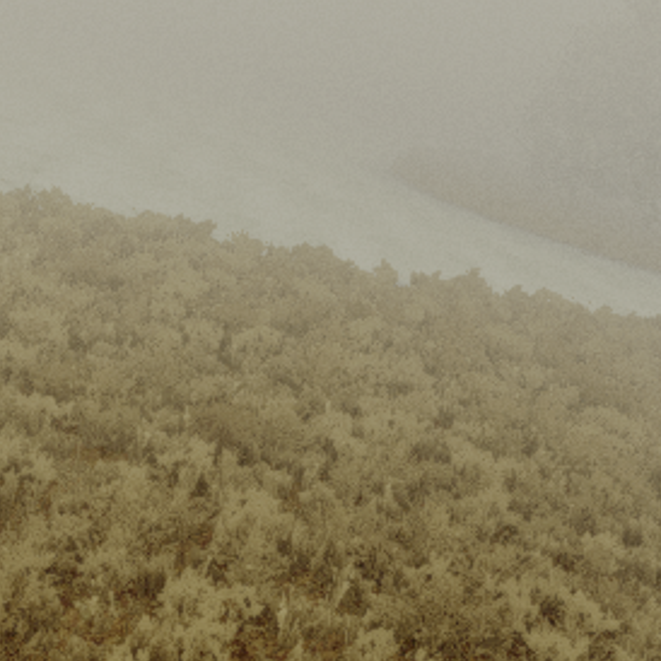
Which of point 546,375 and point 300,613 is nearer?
point 300,613

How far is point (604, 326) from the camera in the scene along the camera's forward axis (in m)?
17.8

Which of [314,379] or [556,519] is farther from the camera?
[314,379]

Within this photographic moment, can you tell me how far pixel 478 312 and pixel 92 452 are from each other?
351 inches

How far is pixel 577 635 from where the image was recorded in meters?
5.99

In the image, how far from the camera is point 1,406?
7510 millimetres

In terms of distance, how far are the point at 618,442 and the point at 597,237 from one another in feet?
79.2

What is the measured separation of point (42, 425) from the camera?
25.2 ft

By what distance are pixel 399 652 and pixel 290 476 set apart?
2.24 meters

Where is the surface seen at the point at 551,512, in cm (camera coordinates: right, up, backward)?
(248, -204, -827)

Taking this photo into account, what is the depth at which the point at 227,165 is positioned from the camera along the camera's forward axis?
29.9 m

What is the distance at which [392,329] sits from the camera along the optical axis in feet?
42.4

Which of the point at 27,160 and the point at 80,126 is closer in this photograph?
the point at 27,160

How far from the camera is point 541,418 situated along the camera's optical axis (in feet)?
33.4

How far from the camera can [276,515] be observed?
6.59 meters

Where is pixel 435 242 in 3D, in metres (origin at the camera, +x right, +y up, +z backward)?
(3.64, 2.89, -26.05)

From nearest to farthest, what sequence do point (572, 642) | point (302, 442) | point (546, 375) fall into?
point (572, 642)
point (302, 442)
point (546, 375)

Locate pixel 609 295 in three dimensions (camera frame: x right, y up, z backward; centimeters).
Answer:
(935, 113, -2505)

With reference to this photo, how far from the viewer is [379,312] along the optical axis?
12.9 m

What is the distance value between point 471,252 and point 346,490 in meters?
19.3

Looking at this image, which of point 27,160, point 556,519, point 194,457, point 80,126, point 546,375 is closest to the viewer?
point 194,457
